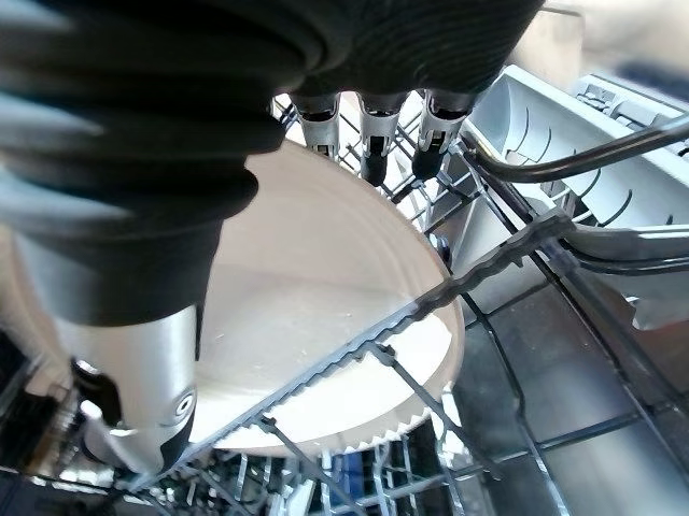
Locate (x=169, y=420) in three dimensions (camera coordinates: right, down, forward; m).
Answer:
(-0.039, 0.037, 0.083)

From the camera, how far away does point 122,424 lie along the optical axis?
0.077 m

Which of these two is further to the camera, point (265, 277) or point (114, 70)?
point (265, 277)

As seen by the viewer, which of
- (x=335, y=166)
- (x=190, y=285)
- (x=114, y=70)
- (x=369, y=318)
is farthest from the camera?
(x=369, y=318)

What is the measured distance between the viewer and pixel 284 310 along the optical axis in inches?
5.76

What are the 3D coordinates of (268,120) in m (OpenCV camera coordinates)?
(-0.010, -0.024, 0.054)

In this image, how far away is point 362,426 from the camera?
21.4 centimetres

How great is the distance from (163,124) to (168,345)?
1.66 inches

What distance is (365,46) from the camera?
2.38 inches

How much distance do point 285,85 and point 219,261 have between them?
9.1cm

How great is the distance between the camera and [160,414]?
0.080 metres

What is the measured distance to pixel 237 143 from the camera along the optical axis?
50 mm

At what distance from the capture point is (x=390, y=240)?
125mm

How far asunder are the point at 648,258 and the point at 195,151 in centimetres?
14.3

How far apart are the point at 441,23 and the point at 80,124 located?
2.25 inches

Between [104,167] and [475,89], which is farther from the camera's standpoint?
[475,89]

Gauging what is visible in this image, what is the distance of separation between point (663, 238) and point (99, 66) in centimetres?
14.8

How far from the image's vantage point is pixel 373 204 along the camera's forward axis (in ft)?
0.384

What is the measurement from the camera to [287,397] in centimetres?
13.9

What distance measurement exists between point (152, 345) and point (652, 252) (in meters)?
0.149

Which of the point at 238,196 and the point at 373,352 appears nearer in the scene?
the point at 238,196

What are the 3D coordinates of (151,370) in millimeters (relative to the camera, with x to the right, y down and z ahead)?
(-36, 20, 68)

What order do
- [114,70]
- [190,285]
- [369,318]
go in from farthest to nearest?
[369,318] > [190,285] > [114,70]
